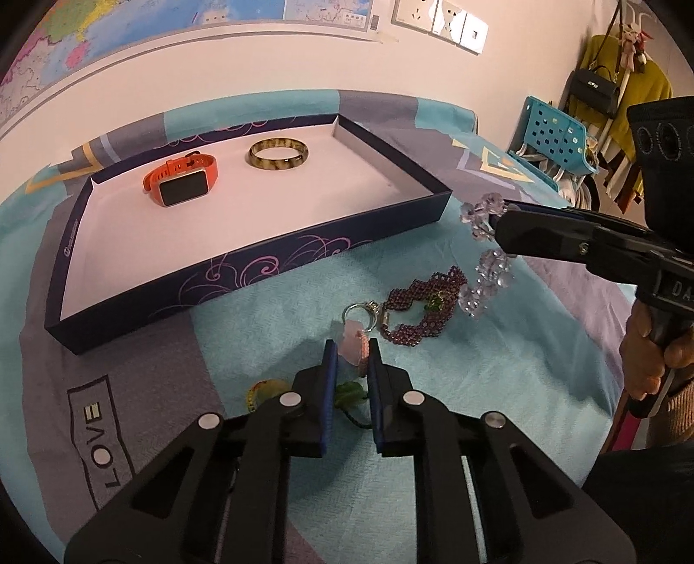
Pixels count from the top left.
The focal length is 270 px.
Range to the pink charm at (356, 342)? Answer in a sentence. The estimated depth of the pink charm at (356, 342) from the camera is 0.124 meters.
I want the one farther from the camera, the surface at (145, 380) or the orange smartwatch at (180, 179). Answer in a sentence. Checking the surface at (145, 380) against the orange smartwatch at (180, 179), the farther from the camera turns out to be the orange smartwatch at (180, 179).
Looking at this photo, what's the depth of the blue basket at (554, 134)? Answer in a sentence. Looking through the camera, the blue basket at (554, 134) is about 0.535 meters away.
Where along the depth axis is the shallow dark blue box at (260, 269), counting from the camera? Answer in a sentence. Looking through the camera, the shallow dark blue box at (260, 269) is about 0.142 meters away.
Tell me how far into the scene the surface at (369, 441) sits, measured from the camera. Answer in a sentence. Looking through the camera, the surface at (369, 441) is about 0.106 meters away.
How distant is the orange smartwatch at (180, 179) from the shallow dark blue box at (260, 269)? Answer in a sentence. The segment joining the shallow dark blue box at (260, 269) and the orange smartwatch at (180, 179) has a length of 0.113 meters.
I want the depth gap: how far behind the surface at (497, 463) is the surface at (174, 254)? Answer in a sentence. With the surface at (497, 463) set to zero depth, the surface at (174, 254) sits at 0.102 meters.
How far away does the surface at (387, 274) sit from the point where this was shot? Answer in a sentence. The estimated depth of the surface at (387, 274) from the camera is 0.170 meters.
